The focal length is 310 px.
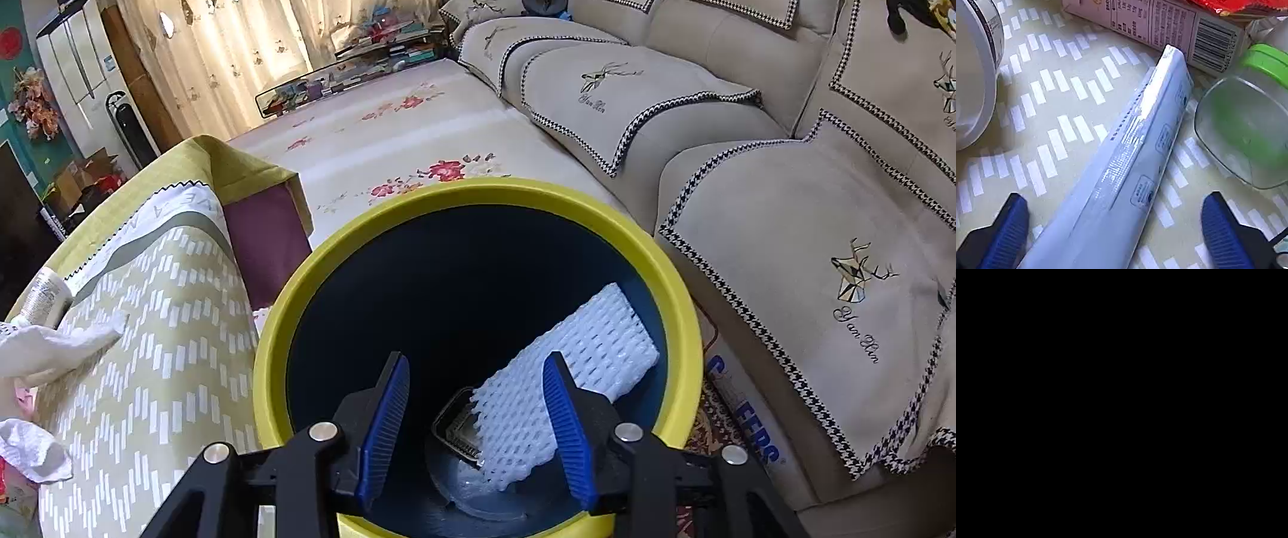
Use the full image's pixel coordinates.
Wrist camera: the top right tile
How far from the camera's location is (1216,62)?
156mm

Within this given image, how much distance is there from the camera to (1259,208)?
0.123 meters

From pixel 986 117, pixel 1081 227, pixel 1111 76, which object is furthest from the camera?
pixel 1111 76

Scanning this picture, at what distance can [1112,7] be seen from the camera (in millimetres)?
172

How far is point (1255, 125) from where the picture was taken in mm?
107

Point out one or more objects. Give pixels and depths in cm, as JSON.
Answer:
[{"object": "flattened toothpaste tube", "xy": [1114, 190], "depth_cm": 10.8}]

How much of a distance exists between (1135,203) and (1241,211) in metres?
0.048

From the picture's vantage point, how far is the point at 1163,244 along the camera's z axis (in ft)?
0.379

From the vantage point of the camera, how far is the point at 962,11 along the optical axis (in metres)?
0.099

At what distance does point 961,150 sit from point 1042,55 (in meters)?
0.072

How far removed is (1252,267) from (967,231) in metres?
0.108

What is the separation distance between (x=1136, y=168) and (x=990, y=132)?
77 millimetres

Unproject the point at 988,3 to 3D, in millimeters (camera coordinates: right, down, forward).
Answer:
(-59, -57, 119)

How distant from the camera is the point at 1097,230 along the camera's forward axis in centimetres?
10.4

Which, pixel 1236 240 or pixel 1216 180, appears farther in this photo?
pixel 1216 180

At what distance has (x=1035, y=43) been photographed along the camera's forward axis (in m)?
0.179

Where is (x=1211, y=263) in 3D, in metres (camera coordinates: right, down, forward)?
(0.035, 0.050, 0.111)

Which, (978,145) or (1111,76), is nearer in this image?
(978,145)
